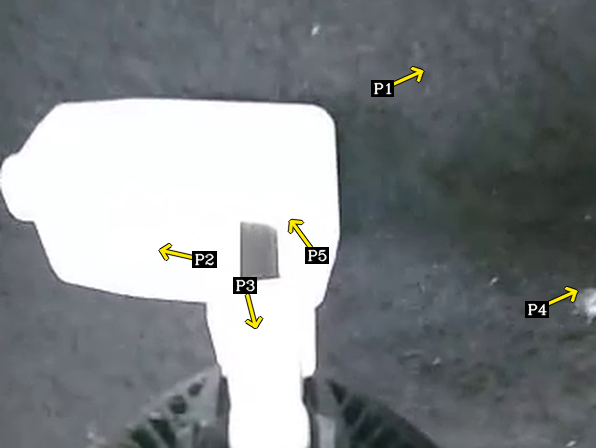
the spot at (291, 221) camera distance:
0.12 m
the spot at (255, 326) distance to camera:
0.12 m
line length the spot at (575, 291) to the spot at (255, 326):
0.06 m
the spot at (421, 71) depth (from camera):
0.12 m
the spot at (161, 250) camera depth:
0.13 m
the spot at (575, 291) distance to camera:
0.15 m
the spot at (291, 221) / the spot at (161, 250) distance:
0.02 m
